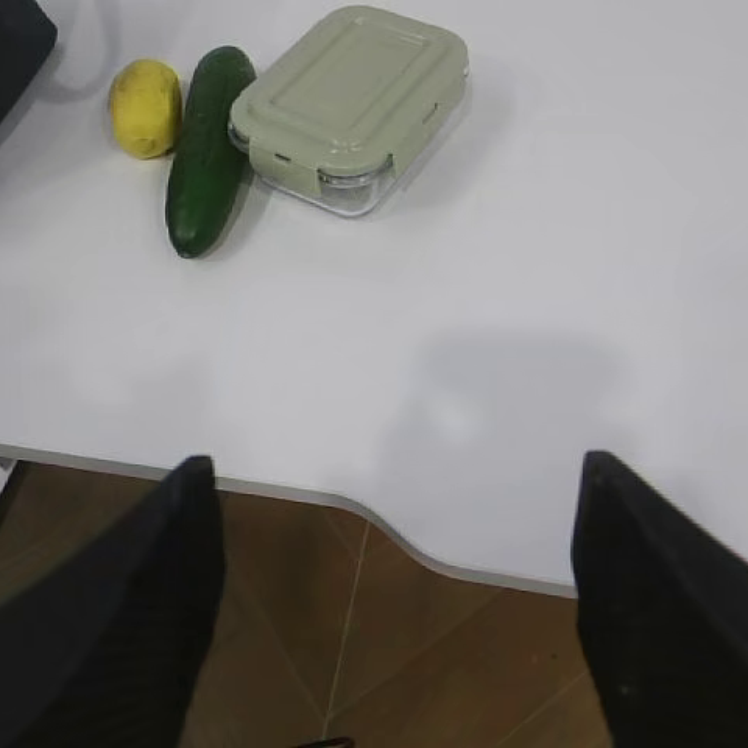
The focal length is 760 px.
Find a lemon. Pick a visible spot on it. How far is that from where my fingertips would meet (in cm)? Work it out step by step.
Where the fingertips would meet: pixel (393, 506), depth ≈ 12.1 cm
Lemon: pixel (145, 100), depth ≈ 47.4 cm
Forward = object depth - fingertip depth = 47.4 - 12.1 = 35.3 cm
Right of the fingertips ≈ -15.6 cm
Down from the fingertips ≈ -17.7 cm
Total distance = sqrt(forward^2 + right^2 + down^2) = sqrt(35.3^2 + (-15.6)^2 + (-17.7)^2) = 42.5 cm
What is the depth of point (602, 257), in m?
0.436
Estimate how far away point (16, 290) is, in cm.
43.8
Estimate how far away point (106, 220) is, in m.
0.467
